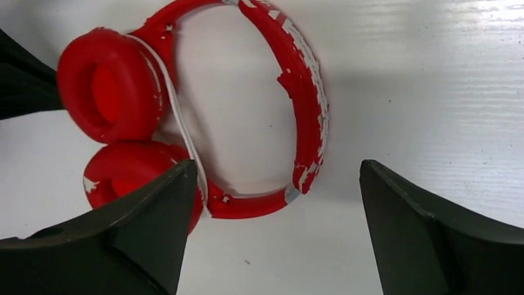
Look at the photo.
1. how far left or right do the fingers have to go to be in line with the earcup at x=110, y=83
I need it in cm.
Left by 12.3 centimeters.
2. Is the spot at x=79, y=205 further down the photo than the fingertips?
Yes.
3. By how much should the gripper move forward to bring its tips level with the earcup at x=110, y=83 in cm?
10.1 centimeters.
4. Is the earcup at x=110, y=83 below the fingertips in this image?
No.
